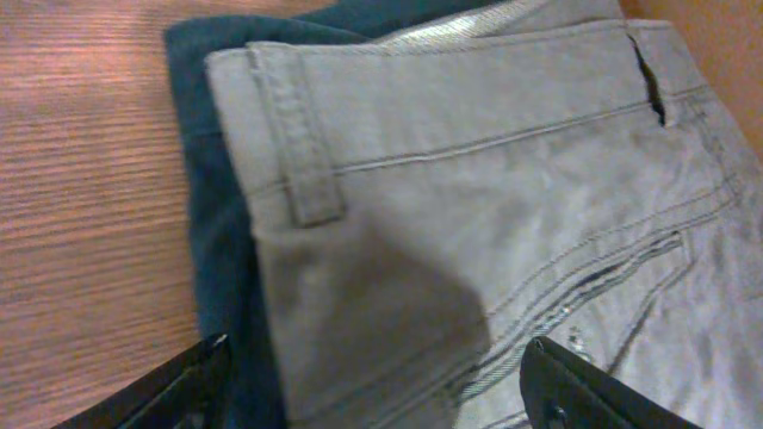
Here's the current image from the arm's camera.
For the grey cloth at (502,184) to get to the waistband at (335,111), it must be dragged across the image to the left.
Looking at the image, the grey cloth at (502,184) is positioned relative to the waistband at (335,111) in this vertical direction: down.
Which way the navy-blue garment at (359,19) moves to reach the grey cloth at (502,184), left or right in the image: right.
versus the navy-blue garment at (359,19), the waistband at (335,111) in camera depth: closer
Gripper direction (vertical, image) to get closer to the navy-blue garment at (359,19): up.
